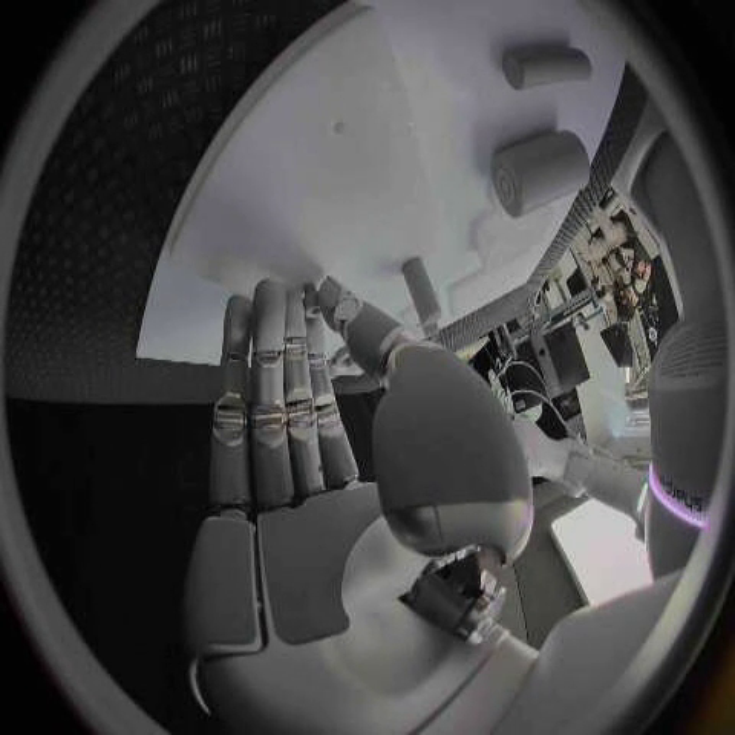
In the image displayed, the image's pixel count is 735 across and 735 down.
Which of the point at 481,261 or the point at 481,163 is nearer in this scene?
the point at 481,163

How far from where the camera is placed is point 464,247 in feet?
0.514

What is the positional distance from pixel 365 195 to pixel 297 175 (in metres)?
0.034

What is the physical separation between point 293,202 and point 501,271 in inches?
9.86

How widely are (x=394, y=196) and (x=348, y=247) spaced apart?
0.035m

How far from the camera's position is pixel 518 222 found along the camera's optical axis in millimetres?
139

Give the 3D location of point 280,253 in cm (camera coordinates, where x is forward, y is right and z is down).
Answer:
(9.6, -4.2, -4.7)

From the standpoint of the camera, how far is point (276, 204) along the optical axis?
0.237 ft

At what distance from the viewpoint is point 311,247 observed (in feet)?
0.331

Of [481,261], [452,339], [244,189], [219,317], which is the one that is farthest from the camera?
[452,339]

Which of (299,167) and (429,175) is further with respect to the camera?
(429,175)

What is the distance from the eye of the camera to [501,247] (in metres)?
0.168

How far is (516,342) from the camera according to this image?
104.8 cm

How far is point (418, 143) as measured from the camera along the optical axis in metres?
0.071

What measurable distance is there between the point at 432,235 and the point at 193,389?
0.300 meters

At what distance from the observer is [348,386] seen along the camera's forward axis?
522mm

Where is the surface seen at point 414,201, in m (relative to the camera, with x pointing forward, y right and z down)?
(0.100, 0.029, -0.075)

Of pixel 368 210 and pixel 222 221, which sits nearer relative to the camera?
pixel 222 221

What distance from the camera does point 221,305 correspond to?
0.361 ft

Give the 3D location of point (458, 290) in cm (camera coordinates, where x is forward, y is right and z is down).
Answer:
(22.8, 11.7, -7.5)

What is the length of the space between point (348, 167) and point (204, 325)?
12.5 cm

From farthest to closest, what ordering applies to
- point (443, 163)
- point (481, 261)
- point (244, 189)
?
point (481, 261) > point (443, 163) > point (244, 189)
